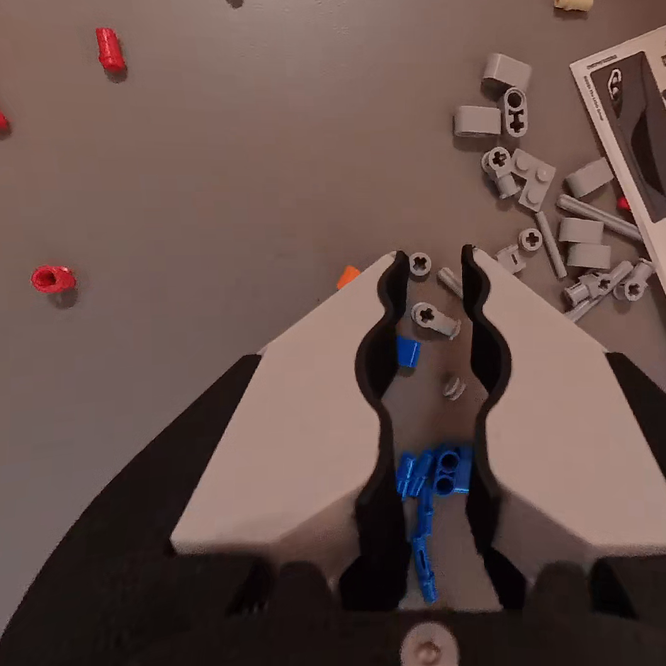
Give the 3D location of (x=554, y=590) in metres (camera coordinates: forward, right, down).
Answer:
(0.055, 0.026, 0.029)

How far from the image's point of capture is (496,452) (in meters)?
0.073

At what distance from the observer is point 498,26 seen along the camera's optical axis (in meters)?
0.153

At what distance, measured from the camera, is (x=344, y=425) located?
8.1 centimetres

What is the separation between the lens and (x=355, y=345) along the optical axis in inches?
3.81

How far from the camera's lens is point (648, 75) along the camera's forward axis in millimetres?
154

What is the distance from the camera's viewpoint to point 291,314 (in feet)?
0.544

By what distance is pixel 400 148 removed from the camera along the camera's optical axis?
0.158 m

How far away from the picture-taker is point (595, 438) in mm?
71

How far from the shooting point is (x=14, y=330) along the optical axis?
0.166 metres
